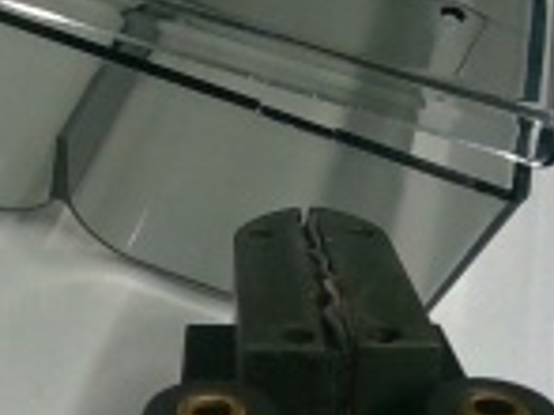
The spot at [307, 333] is how far from the spot at [352, 111], in millimeters? A rough figure will do.
Answer:
34 millimeters
Please report the distance between the lens and the spot at [352, 111]. Give it in millimeters. A rough figure will do.
Answer:
102 millimeters
Depth estimate for the spot at [307, 333], please. Give it in millimeters. A rough figure will do.
Answer:
79 millimeters
What depth does the camera see the spot at [374, 32] at, in millimeters? A rough figure will do.
Answer:
186 millimeters
Judging from the image, how far is the spot at [130, 360] from the spot at [133, 77], in millimeters? A rough figure will do.
Answer:
47 millimeters
How far off is the spot at [133, 77] from whoever took this picture, in millimeters? A rough figure will do.
Answer:
103 millimeters
